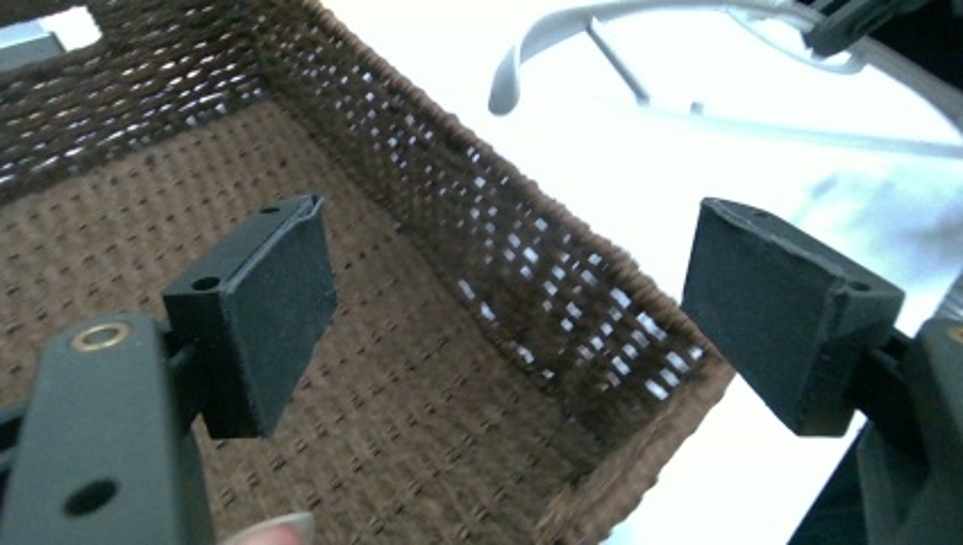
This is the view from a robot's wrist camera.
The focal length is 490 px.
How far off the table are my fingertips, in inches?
The drop is 6.7 inches.
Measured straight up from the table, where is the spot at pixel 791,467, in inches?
It's 0.0 inches up.
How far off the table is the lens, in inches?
The camera is at 10.0 inches.
